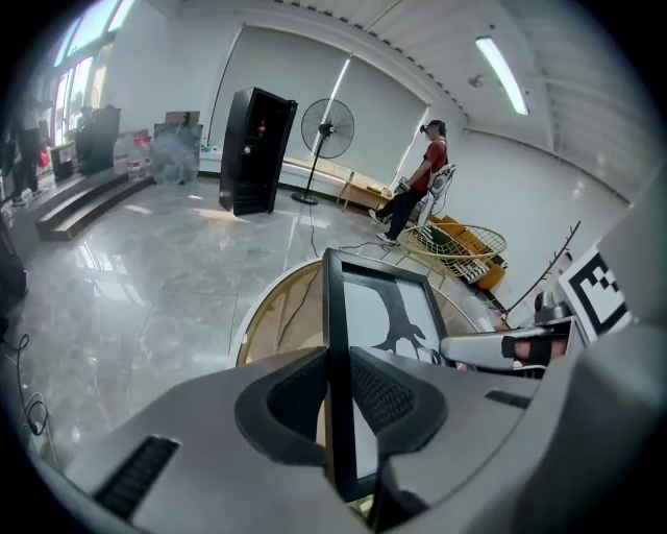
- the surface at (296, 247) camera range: 1.20 m
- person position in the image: (422, 177)
